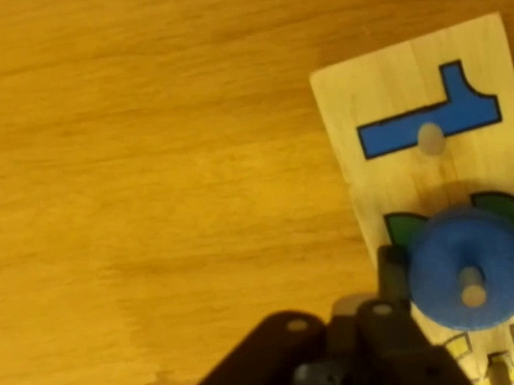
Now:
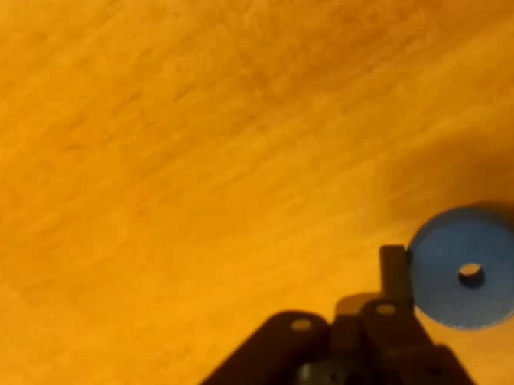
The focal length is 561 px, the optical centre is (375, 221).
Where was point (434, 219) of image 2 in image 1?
moved
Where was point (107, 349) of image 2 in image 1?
out of view
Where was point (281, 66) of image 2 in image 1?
out of view
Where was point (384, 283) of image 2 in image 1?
on the gripper
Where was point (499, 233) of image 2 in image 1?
moved
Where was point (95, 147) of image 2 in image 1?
out of view
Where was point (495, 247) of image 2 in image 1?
moved
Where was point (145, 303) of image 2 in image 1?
out of view
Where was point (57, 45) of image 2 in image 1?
out of view
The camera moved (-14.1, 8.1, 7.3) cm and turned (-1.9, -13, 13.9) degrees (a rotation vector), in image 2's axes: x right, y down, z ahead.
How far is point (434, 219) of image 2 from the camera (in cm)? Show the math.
Same point in image 1: it moved, so can't triangulate
Depth by eye ~ 16.3 cm
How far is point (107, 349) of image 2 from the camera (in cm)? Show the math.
Same point in image 1: out of view, so can't triangulate
Depth by eye ~ 23.4 cm
